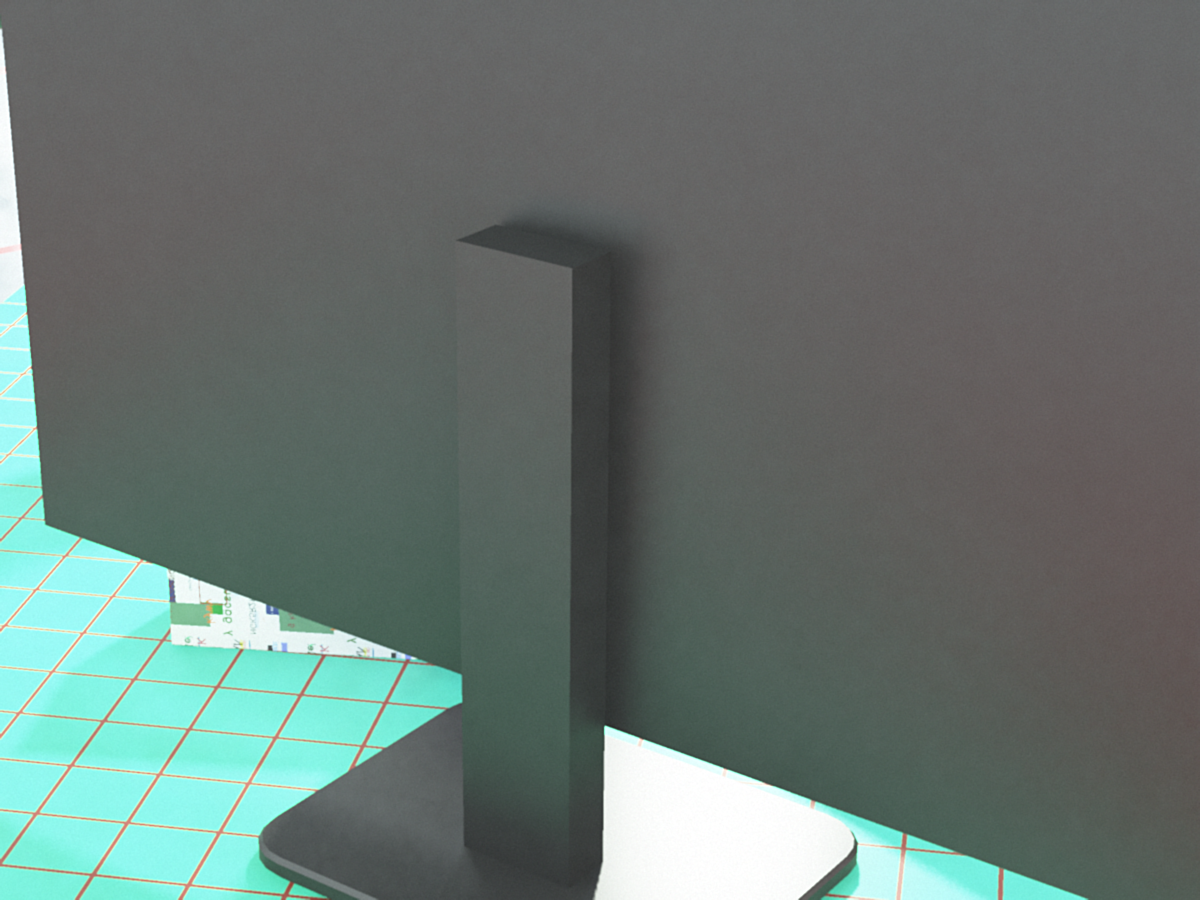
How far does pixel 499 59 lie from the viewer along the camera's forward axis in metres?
0.921

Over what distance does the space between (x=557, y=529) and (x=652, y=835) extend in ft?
0.562

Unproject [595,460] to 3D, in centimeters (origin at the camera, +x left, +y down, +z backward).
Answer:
(0.2, 0.4, -94.3)

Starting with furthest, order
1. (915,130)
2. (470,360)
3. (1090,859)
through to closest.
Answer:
(470,360) → (1090,859) → (915,130)

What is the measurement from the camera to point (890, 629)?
2.948ft

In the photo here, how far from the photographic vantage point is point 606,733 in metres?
1.142

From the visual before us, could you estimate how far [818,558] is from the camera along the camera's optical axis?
90.7cm

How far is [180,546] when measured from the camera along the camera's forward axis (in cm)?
112.0

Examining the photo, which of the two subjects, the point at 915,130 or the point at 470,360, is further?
the point at 470,360

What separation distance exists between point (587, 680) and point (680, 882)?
0.100m

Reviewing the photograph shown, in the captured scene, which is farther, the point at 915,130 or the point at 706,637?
the point at 706,637

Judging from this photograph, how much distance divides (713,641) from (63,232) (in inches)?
14.43

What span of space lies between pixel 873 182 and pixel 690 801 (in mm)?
340

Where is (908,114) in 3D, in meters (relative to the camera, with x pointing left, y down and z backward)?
(-0.105, -0.114, -0.825)

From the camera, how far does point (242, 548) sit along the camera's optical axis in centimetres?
109.5

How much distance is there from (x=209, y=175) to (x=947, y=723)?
0.390 meters

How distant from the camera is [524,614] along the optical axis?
96.8cm

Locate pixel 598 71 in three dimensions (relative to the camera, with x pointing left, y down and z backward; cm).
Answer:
(0.1, -14.0, -89.6)

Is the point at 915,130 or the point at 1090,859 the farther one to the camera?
the point at 1090,859

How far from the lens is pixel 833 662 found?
3.015 ft

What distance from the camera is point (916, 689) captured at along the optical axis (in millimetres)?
900

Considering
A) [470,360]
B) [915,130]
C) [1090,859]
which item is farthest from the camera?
[470,360]

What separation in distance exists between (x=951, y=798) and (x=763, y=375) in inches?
6.82
